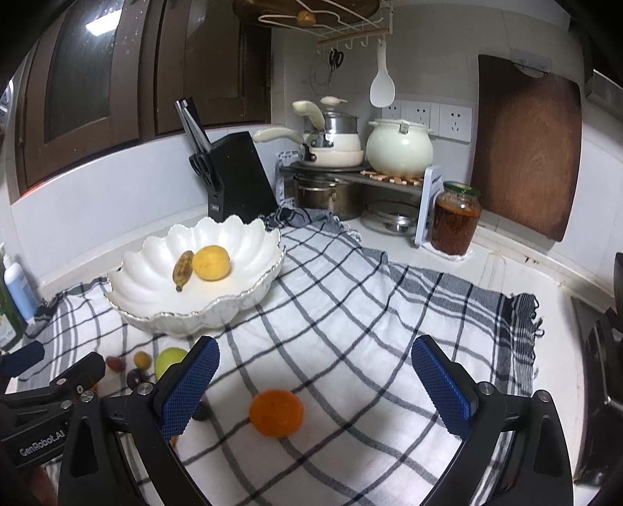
If I'm looking through this camera, how far away is the orange @ (275, 413)?
A) 0.293 m
B) 0.165 m
B

If I'm looking through this camera, how far away is the spot at pixel (360, 219)?
A) 1.310 m
B) 2.768 m
C) 0.293 m
D) 0.619 m
D

If I'm looking through this camera, how far away is the spot at pixel (275, 92)?
A) 1.161 m
B) 2.300 m
C) 0.586 m
D) 4.555 m
C

If I'm looking through this camera, how far away is the spot at pixel (330, 95)?
A) 0.552 m
B) 0.946 m
C) 0.322 m
D) 0.188 m
A

If I'm looking through this camera, how far away is the spot at pixel (136, 188)?
A) 0.772 m
B) 1.466 m
C) 0.407 m
C

If I'm looking through this camera, how far away is the spot at pixel (254, 139)?
A) 0.237 m
B) 0.421 m
C) 0.133 m
D) 0.075 m
B

What's the camera's distance to the spot at pixel (406, 252)?
A) 0.919 m
B) 0.472 m
C) 0.243 m
D) 0.125 m
B

Give the depth of the spot at pixel (200, 166) relative to the camera.
A) 0.439 m
B) 0.623 m
A

